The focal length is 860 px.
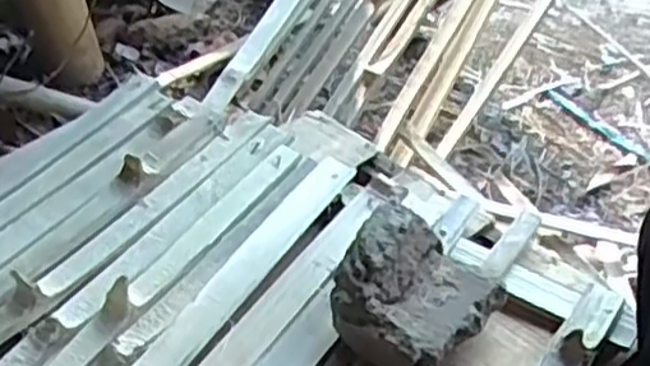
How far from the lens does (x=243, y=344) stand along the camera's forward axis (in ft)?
1.82

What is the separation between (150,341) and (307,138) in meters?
0.25

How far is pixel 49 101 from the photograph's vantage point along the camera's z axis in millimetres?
1208

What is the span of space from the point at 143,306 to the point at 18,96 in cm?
71.4

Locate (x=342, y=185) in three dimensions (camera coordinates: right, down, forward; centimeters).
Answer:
(1.4, 0.2, 66.3)

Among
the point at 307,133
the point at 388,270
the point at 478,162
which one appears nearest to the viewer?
the point at 388,270

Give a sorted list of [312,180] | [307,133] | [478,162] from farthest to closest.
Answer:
[478,162] → [307,133] → [312,180]

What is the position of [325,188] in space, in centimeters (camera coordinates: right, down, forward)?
(0.0, 0.4, 66.2)

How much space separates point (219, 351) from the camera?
55.0 cm

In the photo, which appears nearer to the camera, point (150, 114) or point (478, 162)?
point (150, 114)

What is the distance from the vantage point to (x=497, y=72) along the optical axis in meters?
1.05

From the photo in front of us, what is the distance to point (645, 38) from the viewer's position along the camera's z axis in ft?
4.80

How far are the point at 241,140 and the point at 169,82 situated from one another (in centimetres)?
62.6

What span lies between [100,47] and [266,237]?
2.775 ft

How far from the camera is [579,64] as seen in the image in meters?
1.41

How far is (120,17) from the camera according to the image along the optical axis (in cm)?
145.3

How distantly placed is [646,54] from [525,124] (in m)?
0.30

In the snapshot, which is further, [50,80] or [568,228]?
[50,80]

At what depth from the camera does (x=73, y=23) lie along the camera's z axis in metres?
1.29

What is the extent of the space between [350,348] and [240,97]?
81.0 centimetres

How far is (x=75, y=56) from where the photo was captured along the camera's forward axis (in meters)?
1.32

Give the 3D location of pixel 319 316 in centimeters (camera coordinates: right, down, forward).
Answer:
(-0.3, 8.9, 57.0)

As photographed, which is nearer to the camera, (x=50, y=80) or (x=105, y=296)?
(x=105, y=296)
